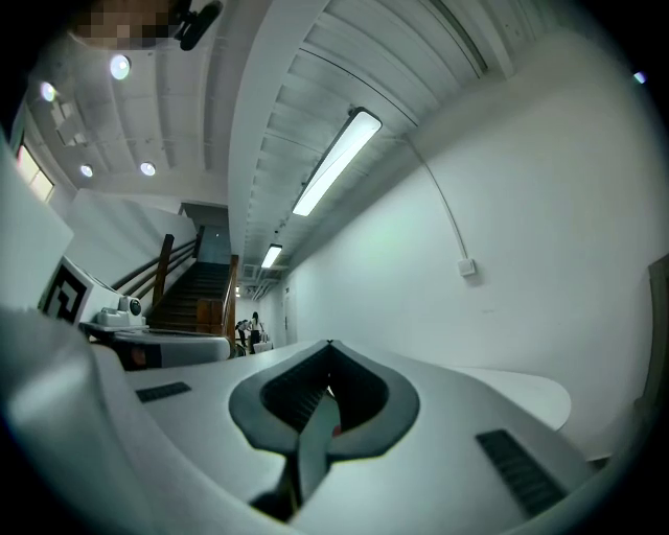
- Report the depth value at the point at (312, 258).
- About 2.63 metres from the camera.
- Report the depth value at the point at (473, 332).
- About 0.66 metres from the camera.
- Report the depth value at the point at (382, 214).
- About 1.35 metres from the camera.
- Report the depth value at the point at (399, 187).
- About 1.19 metres from the camera.
